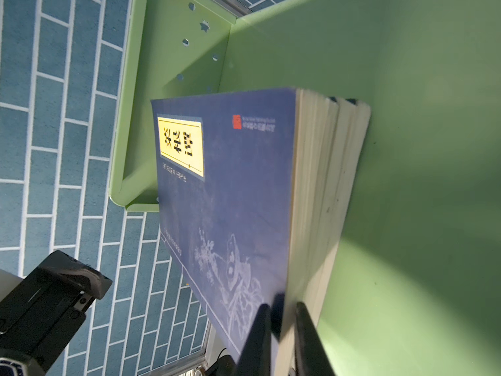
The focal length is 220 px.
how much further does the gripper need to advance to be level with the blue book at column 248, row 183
About 2.8 cm.

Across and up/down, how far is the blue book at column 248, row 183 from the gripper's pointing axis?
Left 1.2 cm; up 4.4 cm.

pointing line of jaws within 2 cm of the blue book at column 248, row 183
No.

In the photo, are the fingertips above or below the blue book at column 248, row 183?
Below.

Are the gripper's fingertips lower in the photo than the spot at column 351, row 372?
No.

